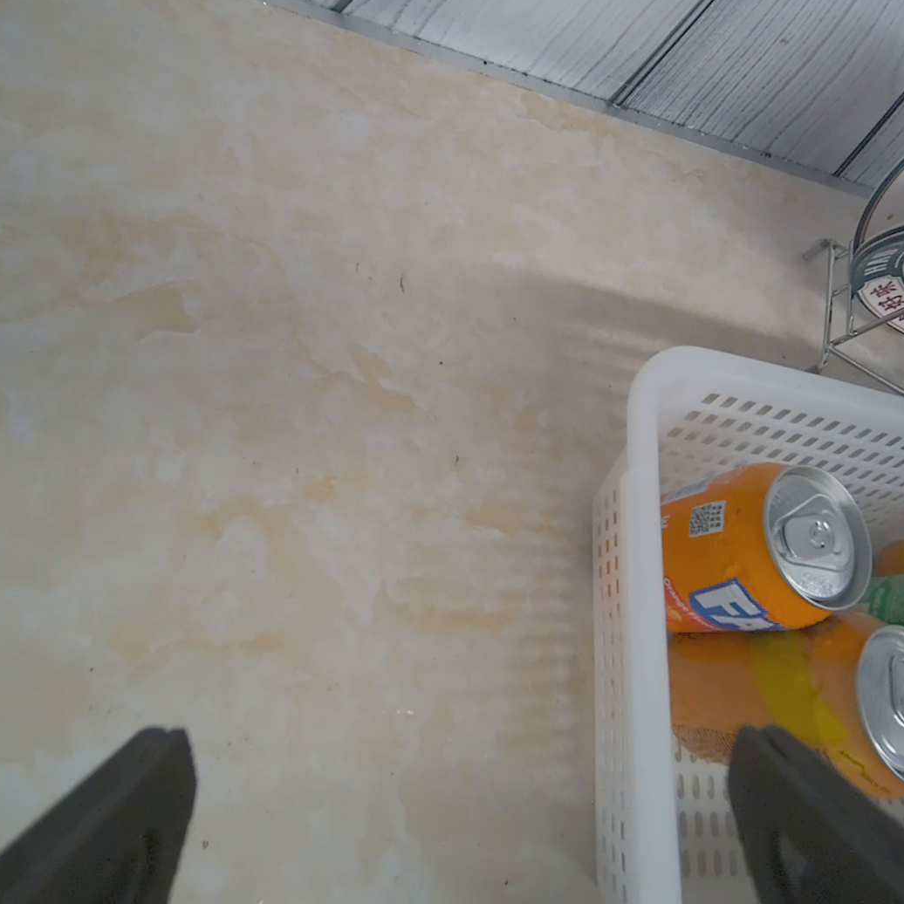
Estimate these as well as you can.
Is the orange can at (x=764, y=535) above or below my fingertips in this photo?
above
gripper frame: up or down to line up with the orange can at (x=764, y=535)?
down
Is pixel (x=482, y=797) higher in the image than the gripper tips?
no
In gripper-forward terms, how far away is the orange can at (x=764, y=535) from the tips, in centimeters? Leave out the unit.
11.4
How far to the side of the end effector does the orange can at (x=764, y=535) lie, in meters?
right by 0.123
